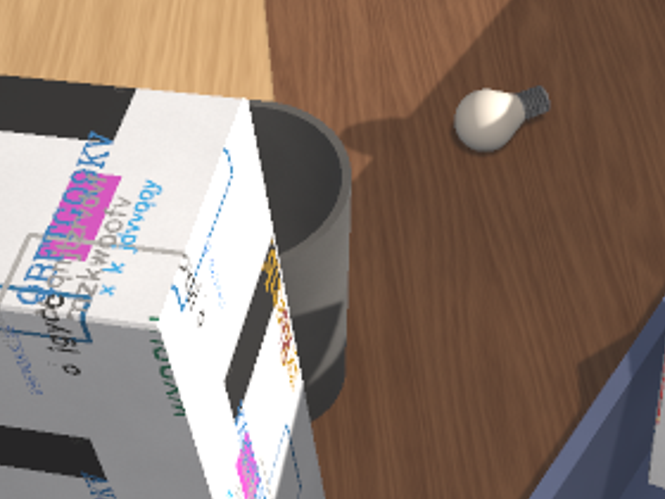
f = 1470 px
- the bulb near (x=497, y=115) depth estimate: 58.8 cm
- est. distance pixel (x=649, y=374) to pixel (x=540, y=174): 15.7 cm
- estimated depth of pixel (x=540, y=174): 59.5 cm
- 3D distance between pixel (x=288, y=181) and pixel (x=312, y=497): 11.6 cm
